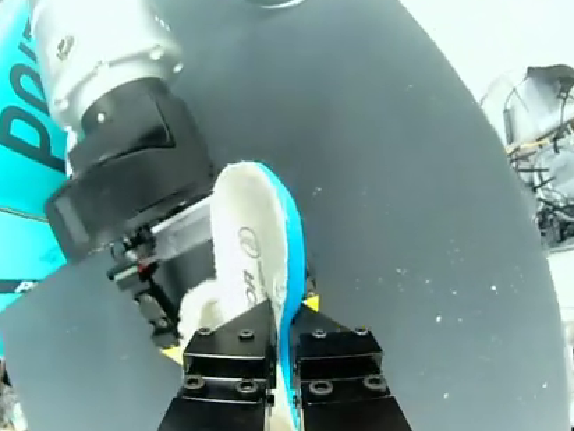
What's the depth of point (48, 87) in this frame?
Somewhere near 11.5 cm.
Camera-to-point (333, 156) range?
The depth is 21.9 cm.
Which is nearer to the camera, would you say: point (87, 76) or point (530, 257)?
Should be point (87, 76).
